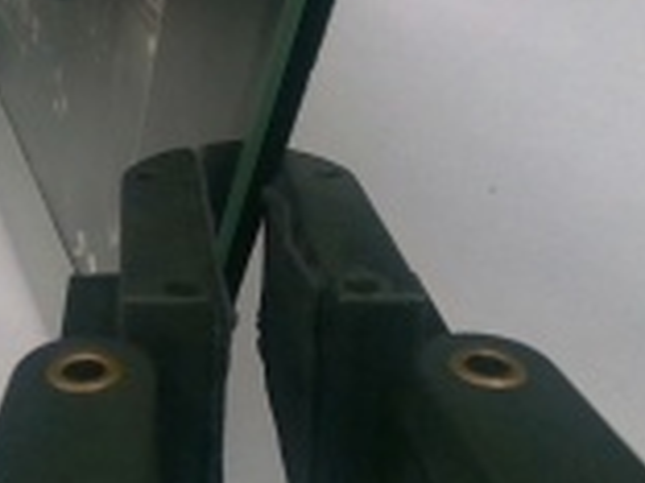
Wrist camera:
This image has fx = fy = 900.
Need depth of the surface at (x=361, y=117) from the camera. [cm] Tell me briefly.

The distance from the camera to the surface at (x=361, y=117) is 22.3cm.

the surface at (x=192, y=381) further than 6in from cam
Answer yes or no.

No

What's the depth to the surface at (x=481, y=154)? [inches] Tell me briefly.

The surface at (x=481, y=154) is at a depth of 8.6in.

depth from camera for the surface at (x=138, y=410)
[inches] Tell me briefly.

The surface at (x=138, y=410) has a depth from the camera of 2.6in.

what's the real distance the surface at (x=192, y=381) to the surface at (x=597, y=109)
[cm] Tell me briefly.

As the crow flies, the surface at (x=192, y=381) to the surface at (x=597, y=109) is 17.8cm.

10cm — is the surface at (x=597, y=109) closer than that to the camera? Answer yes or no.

No

